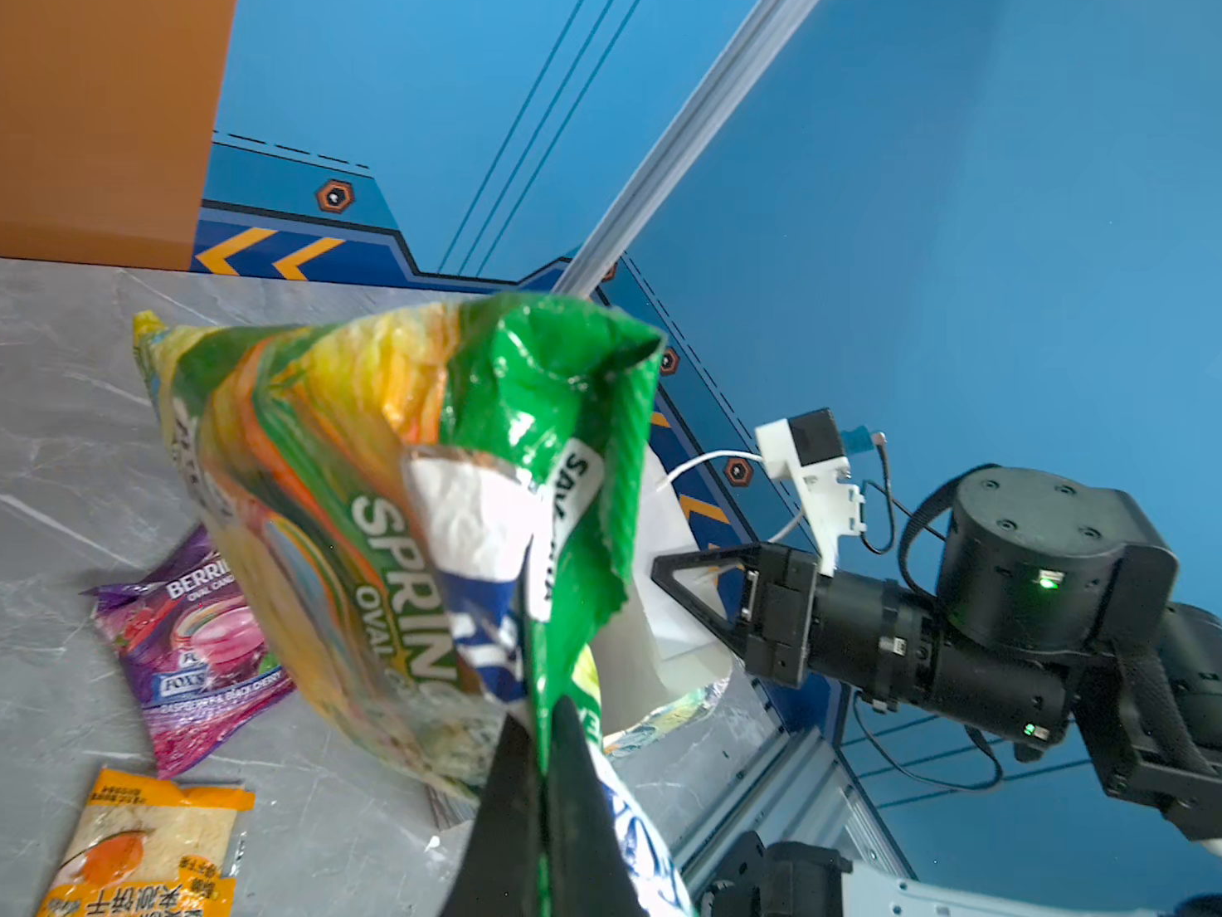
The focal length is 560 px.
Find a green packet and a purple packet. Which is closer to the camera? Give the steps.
Green packet: at (410, 455), depth ≈ 7.9 cm
Purple packet: at (206, 676), depth ≈ 39.4 cm
Compare the depths: 7.9 < 39.4
Answer: green packet
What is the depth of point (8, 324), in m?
0.49
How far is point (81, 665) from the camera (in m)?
0.39
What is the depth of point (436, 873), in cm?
43.4
